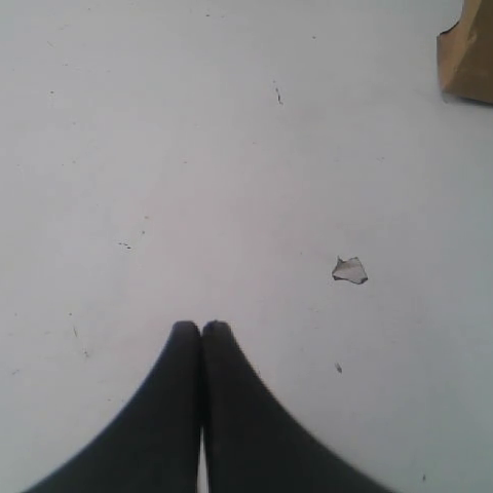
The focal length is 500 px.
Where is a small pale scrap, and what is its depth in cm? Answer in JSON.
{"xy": [349, 269], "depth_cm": 31.3}
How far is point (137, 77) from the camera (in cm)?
49.9
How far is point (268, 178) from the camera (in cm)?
38.2
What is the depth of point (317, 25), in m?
0.597
